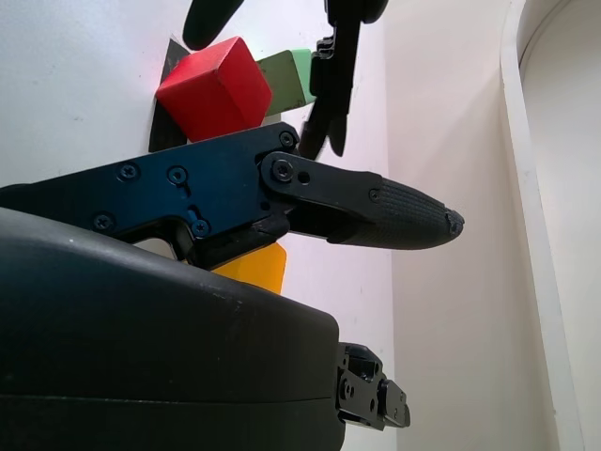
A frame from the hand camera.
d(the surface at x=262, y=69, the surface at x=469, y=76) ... 52.6 cm
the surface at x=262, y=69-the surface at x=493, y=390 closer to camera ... the surface at x=262, y=69
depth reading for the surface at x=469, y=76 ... 68.3 cm
